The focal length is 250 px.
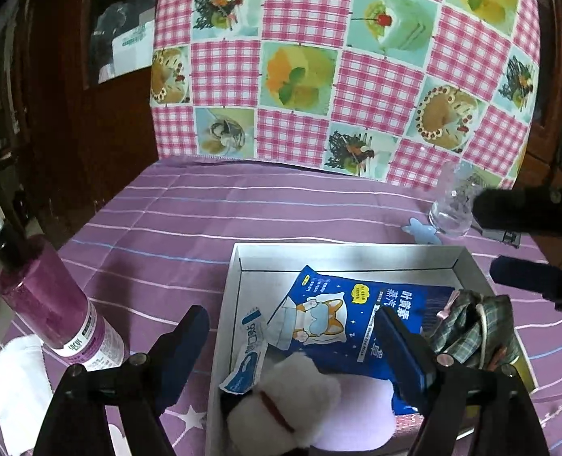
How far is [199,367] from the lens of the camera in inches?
6.86

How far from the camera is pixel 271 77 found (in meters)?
0.34

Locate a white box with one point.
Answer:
(237,286)

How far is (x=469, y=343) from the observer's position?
4.46 inches

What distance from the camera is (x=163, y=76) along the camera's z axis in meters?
0.36

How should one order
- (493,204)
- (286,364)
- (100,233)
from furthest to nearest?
(100,233), (286,364), (493,204)

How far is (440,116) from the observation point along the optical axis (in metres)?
0.31

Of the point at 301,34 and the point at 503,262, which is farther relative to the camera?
the point at 301,34

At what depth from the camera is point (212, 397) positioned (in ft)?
0.40

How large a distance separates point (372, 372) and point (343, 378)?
0.070ft

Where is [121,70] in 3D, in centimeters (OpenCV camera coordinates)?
(-38.2, -38.1, 40.9)

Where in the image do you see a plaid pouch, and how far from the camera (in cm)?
[475, 330], 11.4 cm

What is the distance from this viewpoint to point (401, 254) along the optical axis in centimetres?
24.2

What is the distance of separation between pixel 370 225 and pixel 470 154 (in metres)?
0.25

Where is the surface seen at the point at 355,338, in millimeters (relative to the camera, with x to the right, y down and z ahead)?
(56, 84, 169)

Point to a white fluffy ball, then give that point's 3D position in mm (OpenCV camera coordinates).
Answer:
(285,403), at (2, 99, 115)

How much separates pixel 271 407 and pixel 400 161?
421mm

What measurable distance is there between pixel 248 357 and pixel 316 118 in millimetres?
358

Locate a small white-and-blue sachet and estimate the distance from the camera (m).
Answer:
(251,351), 0.170 m

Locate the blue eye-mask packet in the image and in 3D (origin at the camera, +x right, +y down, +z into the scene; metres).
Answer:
[350, 314], at (0.057, 0.071, 0.189)

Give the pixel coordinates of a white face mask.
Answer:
(18, 375)

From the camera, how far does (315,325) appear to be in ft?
0.64

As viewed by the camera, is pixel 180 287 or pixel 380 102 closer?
pixel 180 287
